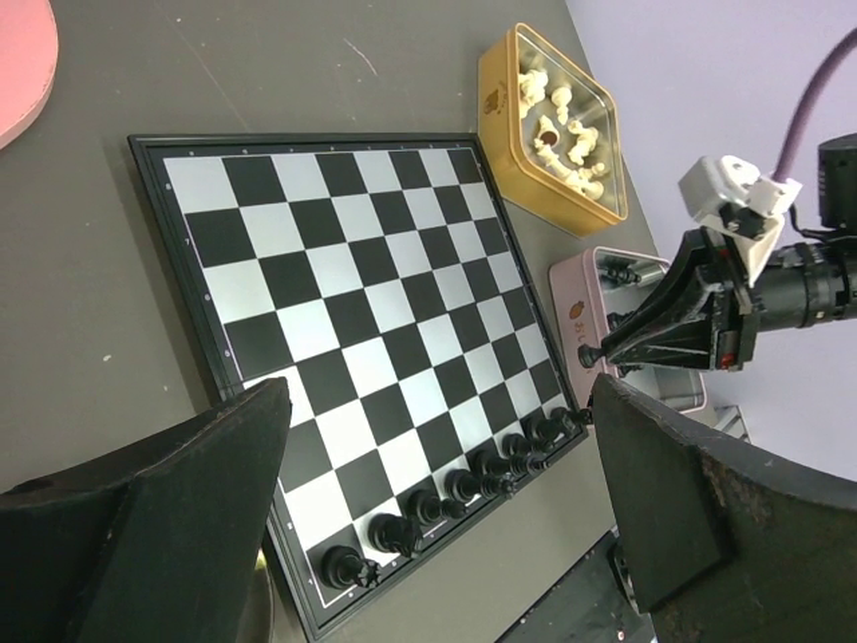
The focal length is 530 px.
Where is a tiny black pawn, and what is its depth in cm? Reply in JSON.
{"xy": [462, 485], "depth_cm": 37.8}
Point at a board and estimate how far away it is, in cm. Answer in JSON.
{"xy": [352, 268], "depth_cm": 37.9}
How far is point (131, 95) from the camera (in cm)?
32.9
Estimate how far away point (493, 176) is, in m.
0.513
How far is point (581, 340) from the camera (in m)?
0.530
